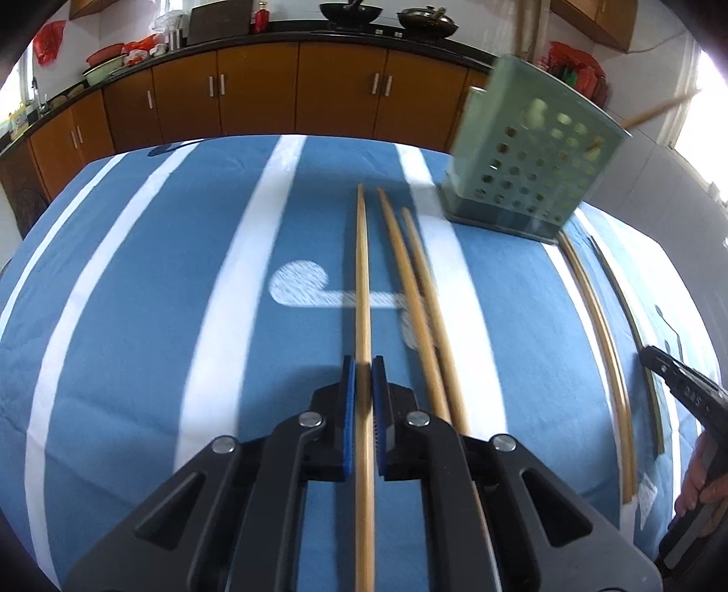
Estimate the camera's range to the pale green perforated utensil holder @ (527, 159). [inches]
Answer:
about 6.5 inches
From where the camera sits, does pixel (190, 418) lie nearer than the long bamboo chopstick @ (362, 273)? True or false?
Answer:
true
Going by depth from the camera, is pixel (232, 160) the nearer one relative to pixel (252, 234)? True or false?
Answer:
false
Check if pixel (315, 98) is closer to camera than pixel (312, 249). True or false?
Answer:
false
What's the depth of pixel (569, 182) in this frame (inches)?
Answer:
about 6.8 inches
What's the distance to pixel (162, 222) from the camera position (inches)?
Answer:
about 6.8 inches
